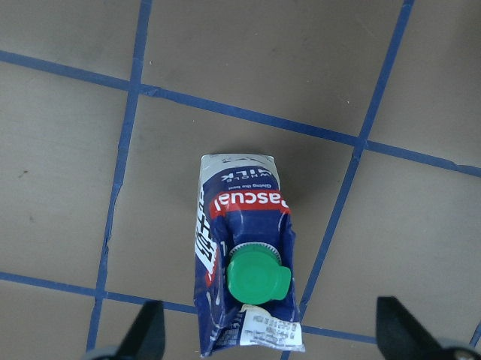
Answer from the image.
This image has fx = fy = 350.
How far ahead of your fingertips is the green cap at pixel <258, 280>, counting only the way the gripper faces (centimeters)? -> About 2.7 cm
